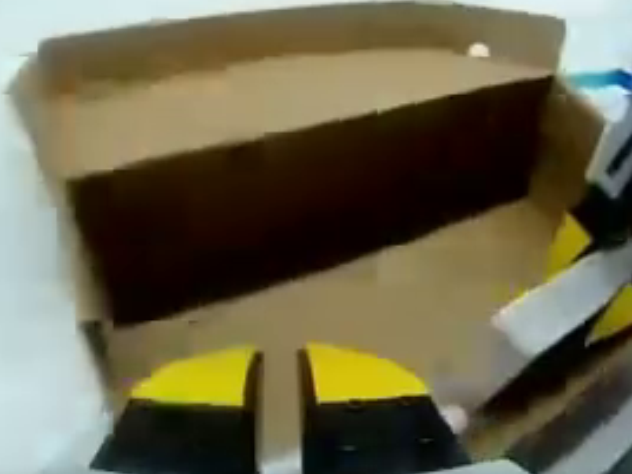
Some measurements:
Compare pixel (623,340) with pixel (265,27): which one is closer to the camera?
pixel (623,340)
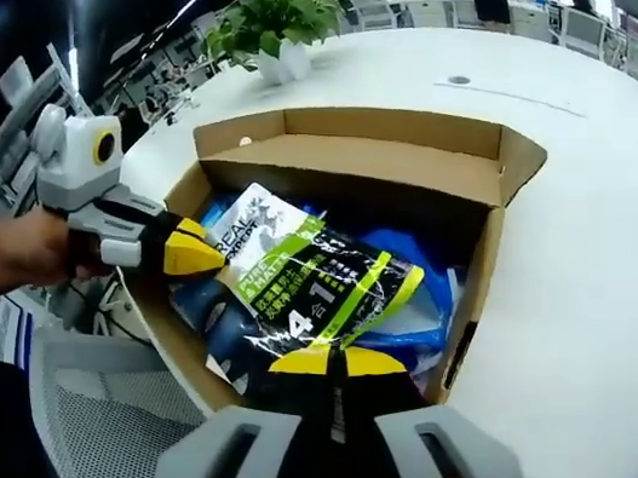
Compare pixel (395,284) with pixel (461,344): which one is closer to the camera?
pixel (461,344)
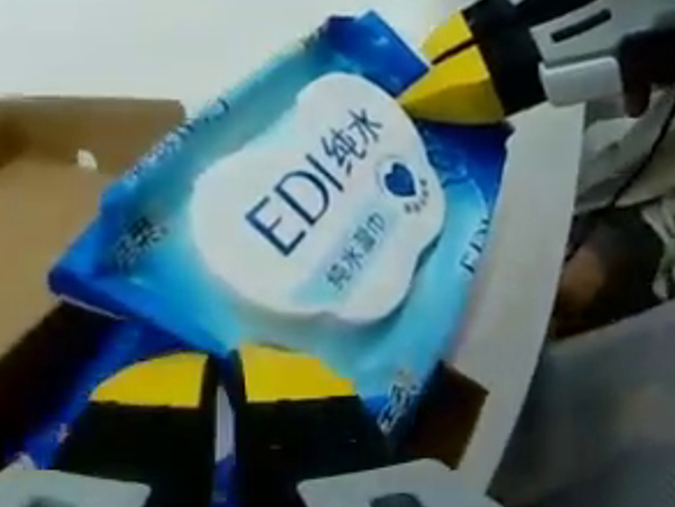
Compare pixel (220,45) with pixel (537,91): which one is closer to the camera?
pixel (537,91)
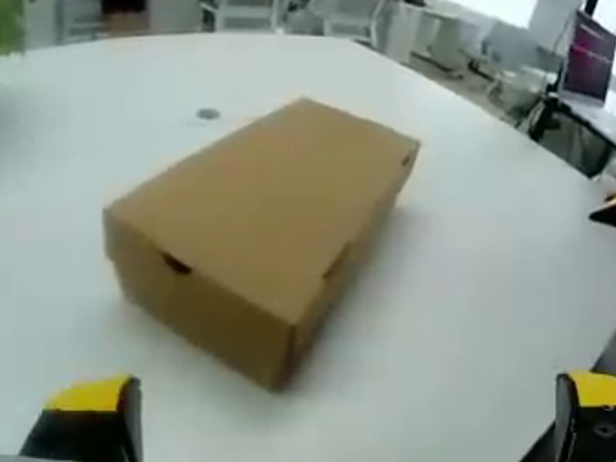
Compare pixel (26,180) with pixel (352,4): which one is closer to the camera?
pixel (26,180)
